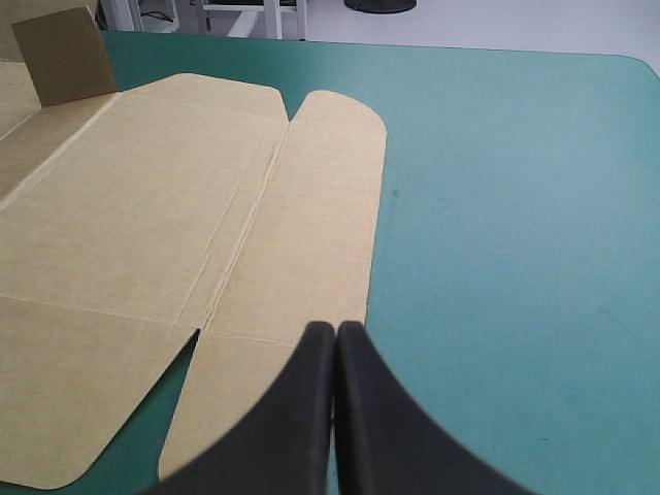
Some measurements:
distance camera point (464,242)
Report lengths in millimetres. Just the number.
392
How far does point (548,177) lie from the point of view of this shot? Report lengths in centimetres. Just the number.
46.2
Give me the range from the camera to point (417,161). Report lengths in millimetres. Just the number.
482
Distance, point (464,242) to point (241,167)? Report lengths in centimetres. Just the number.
20.9
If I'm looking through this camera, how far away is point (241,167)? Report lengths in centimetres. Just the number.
46.7
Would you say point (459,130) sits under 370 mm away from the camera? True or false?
False.
